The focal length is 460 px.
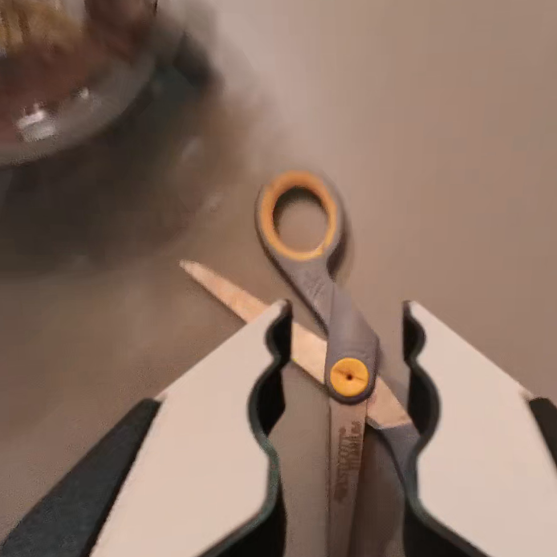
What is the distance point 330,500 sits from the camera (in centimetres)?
18.4

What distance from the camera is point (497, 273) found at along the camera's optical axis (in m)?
0.203

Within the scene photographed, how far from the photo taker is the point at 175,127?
26.8cm

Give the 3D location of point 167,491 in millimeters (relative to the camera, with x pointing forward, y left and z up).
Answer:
(74, 17, -35)

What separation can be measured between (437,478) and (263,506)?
2.9 centimetres

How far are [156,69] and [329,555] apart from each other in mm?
261

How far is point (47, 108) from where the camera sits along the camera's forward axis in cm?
23.1

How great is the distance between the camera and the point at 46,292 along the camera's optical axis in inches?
9.98

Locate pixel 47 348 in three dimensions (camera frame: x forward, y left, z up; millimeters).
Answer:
(244, 109, -38)

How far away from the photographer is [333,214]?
22.6 centimetres

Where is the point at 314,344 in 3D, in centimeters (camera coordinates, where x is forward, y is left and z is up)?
(21.0, -1.8, -3.2)

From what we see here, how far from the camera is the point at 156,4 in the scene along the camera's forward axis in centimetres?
25.4

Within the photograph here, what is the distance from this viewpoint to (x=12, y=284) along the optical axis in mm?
259

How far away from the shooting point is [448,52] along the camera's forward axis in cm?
24.6
